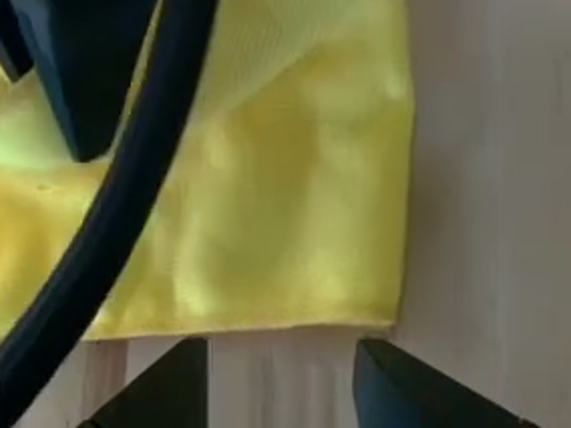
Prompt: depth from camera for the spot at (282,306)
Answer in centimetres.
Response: 21.0 cm

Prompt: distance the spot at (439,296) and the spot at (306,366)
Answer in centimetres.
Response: 4.9 cm

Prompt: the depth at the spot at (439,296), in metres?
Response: 0.213 m

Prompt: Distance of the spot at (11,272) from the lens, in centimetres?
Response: 23.2 cm

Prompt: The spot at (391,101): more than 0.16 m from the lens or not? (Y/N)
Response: Y

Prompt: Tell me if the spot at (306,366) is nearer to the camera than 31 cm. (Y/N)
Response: Y

